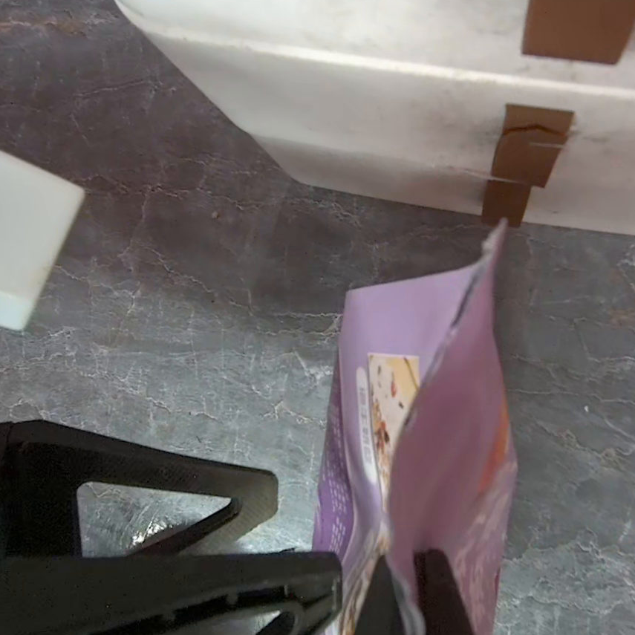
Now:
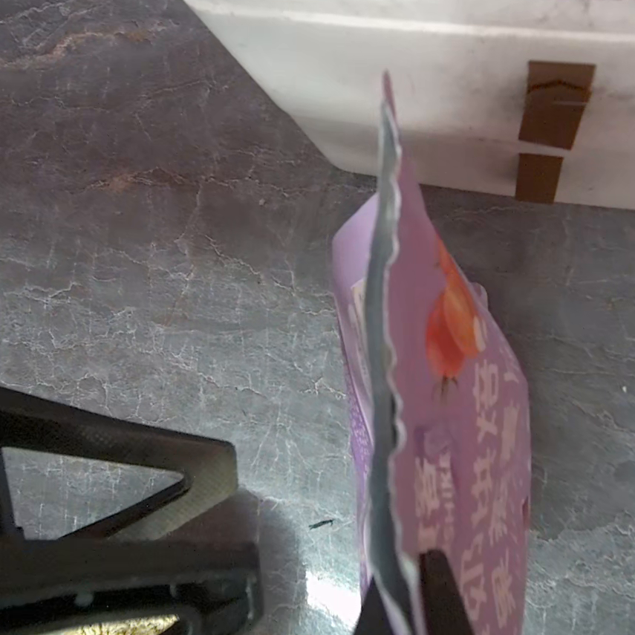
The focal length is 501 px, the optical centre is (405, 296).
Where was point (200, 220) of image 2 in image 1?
[147, 234]
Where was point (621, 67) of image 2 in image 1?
[599, 115]
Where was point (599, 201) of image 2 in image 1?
[563, 222]
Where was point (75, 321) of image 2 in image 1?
[5, 343]
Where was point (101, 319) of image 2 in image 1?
[36, 340]
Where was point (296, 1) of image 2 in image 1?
[258, 32]
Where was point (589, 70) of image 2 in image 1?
[567, 116]
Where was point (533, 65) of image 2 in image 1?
[511, 108]
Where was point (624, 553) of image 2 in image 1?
[585, 569]
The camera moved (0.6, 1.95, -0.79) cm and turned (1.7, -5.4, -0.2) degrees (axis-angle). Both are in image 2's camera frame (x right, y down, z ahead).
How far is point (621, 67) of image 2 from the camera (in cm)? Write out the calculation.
In image 1: (599, 115)
Lens distortion: small, but non-square pixels can throw off triangulation
Depth by eye ~ 15.2 cm
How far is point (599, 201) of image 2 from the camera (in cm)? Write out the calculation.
In image 1: (563, 222)
Lens distortion: small, but non-square pixels can throw off triangulation
Depth by eye ~ 27.5 cm
